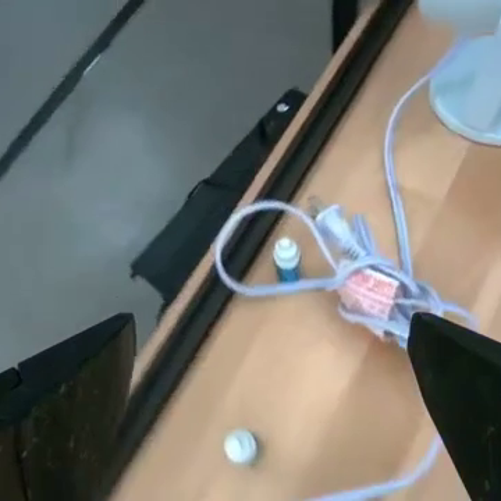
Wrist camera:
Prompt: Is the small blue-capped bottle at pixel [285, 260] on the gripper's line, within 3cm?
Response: No.

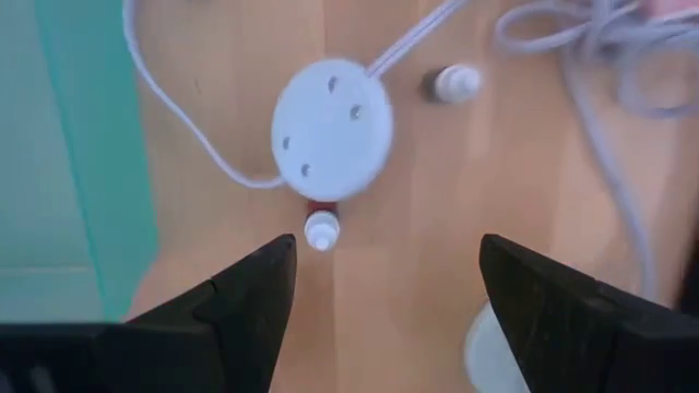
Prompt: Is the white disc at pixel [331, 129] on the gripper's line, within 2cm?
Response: No.

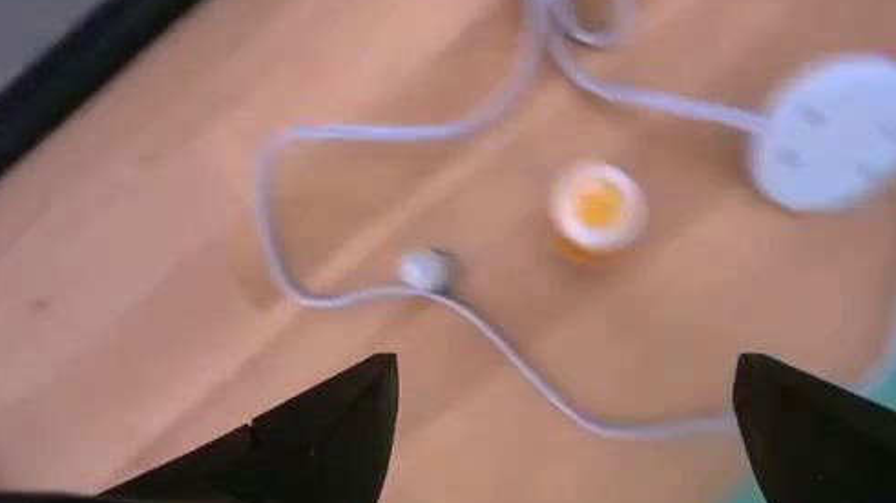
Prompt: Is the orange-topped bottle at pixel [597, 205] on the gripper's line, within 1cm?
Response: No.

